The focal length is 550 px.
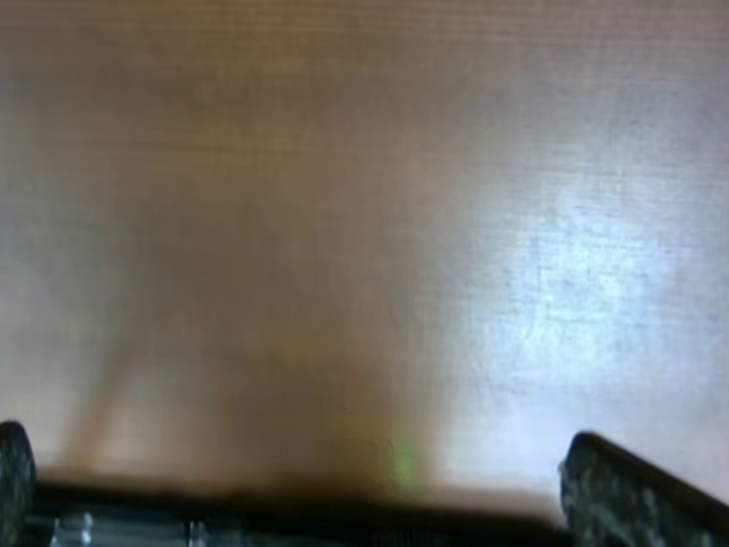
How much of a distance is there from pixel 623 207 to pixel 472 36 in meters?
0.090

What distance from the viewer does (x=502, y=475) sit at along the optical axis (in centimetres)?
31.9

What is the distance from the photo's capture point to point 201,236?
0.229m

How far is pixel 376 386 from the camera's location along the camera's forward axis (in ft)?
0.918

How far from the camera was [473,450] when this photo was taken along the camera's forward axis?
1.007 feet

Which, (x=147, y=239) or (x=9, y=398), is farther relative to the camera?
(x=9, y=398)

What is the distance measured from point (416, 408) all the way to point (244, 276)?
0.378ft

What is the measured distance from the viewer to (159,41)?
0.597 feet

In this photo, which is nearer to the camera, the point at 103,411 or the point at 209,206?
the point at 209,206

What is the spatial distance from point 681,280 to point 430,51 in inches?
5.62

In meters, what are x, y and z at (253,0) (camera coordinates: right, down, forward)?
(-0.037, -0.090, 0.175)

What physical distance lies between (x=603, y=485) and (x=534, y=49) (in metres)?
0.145

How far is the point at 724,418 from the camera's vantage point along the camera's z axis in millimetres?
286

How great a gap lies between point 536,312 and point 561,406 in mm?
64

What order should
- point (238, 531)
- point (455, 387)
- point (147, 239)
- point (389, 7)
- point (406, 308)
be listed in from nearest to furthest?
point (389, 7) < point (147, 239) < point (406, 308) < point (455, 387) < point (238, 531)

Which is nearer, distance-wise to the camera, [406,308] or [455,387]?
[406,308]

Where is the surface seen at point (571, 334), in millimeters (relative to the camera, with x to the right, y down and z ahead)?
(92, 27, 257)

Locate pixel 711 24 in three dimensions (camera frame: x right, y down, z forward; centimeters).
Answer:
(10.8, -7.8, 18.2)

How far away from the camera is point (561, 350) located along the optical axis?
263 mm

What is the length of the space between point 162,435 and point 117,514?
0.323ft

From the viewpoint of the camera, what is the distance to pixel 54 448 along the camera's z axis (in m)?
0.321

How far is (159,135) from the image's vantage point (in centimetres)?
20.2

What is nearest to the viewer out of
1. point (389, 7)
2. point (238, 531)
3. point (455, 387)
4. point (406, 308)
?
point (389, 7)
